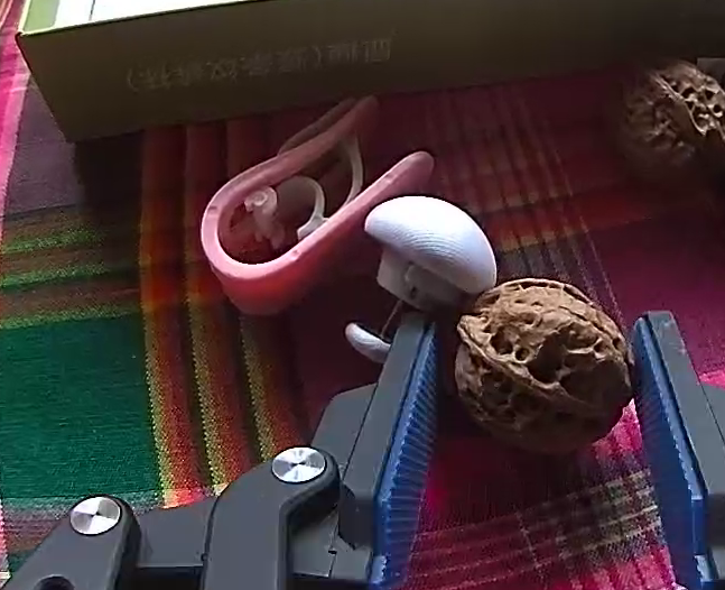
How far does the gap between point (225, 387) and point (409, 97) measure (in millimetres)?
78

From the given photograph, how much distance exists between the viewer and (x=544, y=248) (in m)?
0.140

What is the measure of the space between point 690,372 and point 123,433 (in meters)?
0.102

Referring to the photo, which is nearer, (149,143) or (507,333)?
(507,333)

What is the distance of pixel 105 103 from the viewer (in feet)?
0.467

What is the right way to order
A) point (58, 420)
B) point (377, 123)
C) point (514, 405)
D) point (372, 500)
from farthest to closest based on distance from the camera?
point (377, 123) > point (58, 420) > point (514, 405) > point (372, 500)

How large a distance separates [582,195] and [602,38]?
0.038m

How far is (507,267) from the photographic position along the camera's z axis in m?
0.139

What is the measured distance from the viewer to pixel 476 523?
11.8 centimetres

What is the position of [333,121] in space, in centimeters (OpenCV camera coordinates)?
(-0.6, -3.4, 13.6)

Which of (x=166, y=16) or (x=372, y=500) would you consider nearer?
(x=372, y=500)

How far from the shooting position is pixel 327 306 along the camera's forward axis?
0.137 m

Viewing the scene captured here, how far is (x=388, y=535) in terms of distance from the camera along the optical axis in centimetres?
8.1

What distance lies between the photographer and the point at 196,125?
15.5cm

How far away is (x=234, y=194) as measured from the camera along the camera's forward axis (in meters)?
0.127

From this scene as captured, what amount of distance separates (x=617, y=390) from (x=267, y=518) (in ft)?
0.194

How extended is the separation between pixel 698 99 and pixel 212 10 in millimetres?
102

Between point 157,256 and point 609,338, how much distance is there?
92 millimetres

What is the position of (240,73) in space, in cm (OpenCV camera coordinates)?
(-2.7, -4.5, 14.1)

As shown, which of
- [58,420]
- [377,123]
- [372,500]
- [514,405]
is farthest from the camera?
[377,123]

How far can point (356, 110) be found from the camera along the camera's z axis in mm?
135

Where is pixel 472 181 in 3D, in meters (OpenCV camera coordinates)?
(0.024, -0.025, 0.147)
